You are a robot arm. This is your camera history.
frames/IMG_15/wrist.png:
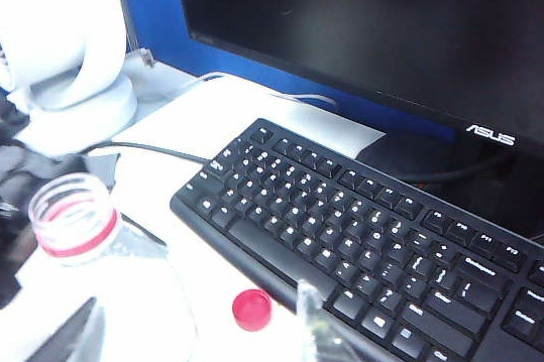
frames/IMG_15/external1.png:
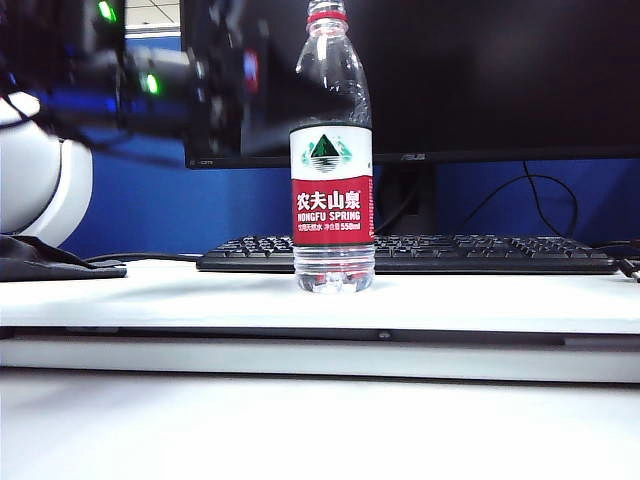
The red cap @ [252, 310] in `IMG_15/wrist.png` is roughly 1.3 inches across.
